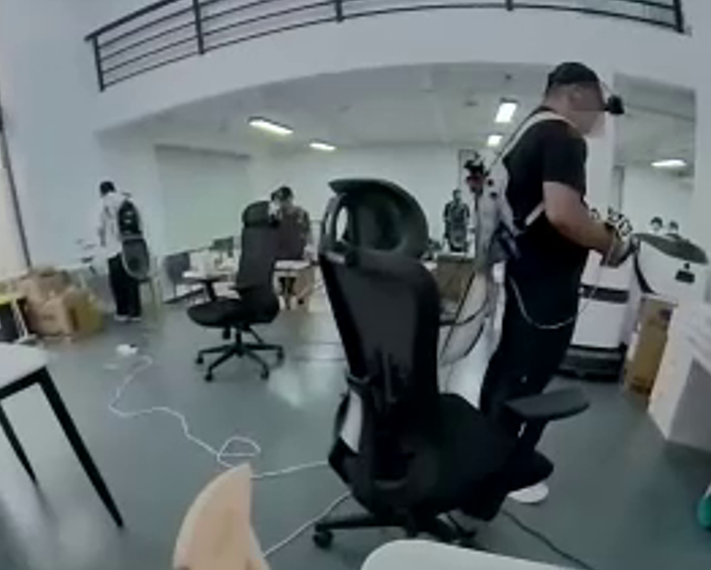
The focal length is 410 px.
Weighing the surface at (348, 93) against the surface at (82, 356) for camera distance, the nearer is the surface at (82, 356).
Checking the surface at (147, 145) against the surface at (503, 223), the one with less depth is the surface at (503, 223).
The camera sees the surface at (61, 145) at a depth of four hundred thirteen centimetres.
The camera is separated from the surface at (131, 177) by five hundred fifteen centimetres.
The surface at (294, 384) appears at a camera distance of two hundred sixty-one centimetres.
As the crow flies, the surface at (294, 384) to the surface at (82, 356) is one hundred ninety-nine centimetres.
